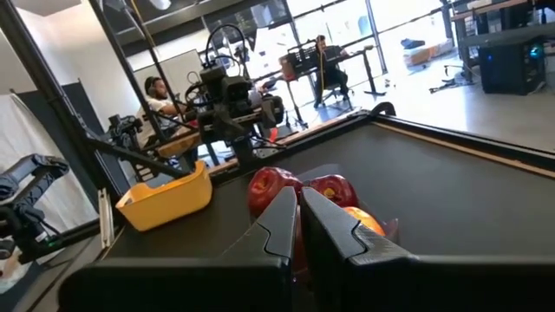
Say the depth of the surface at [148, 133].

Estimated at 209 cm.

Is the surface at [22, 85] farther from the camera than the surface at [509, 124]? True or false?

True.

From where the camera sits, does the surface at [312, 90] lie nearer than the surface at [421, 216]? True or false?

False.

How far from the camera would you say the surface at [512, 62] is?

I'd estimate 278 cm.

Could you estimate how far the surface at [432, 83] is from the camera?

Approximately 392 cm.

